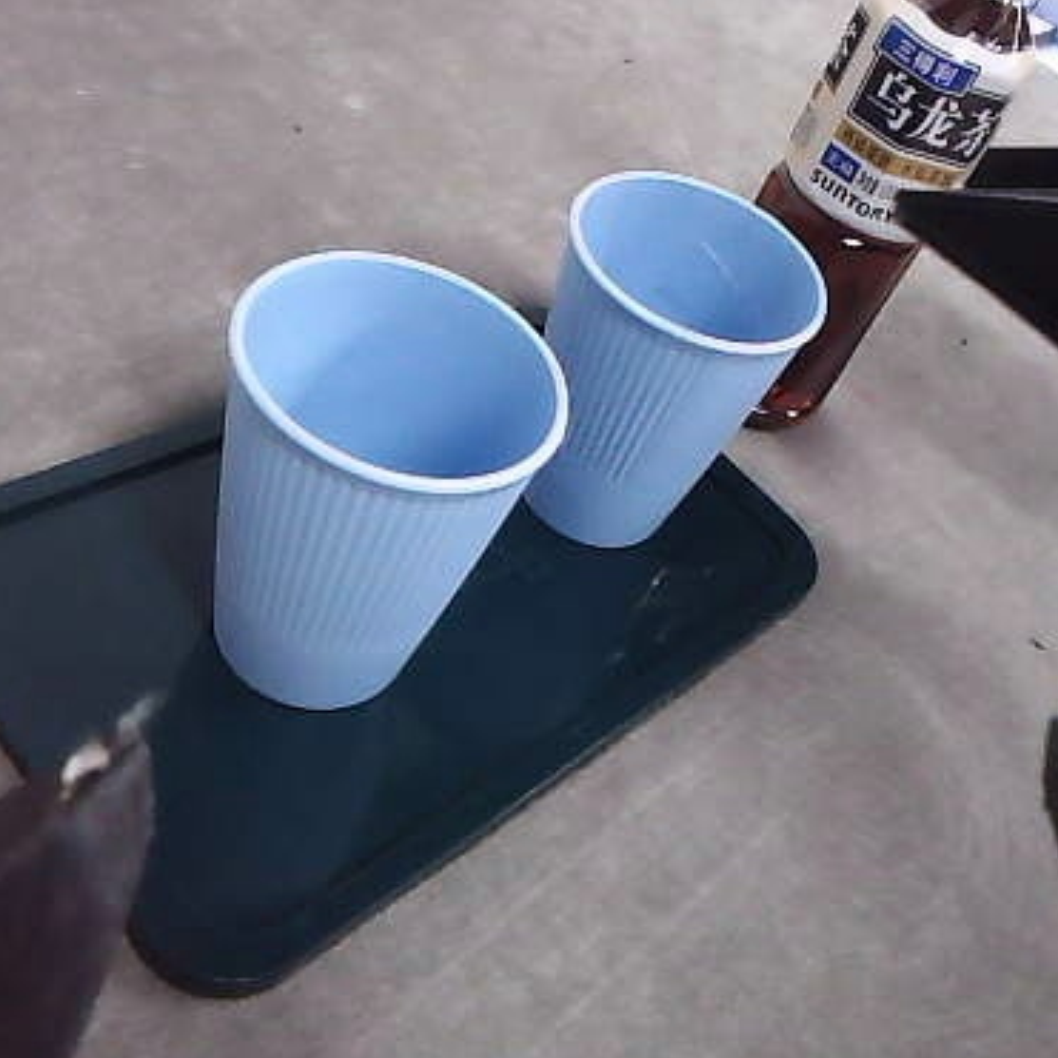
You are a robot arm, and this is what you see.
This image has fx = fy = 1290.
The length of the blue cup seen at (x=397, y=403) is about 12.2 centimetres.
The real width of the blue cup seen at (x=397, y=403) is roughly 7.4 centimetres.
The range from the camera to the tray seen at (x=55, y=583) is 37.2 centimetres.
